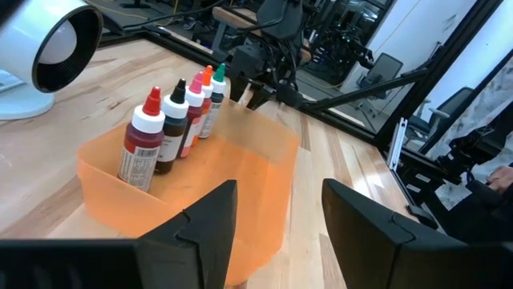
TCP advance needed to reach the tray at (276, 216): 0.133 meters.
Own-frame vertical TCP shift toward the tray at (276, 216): Down.
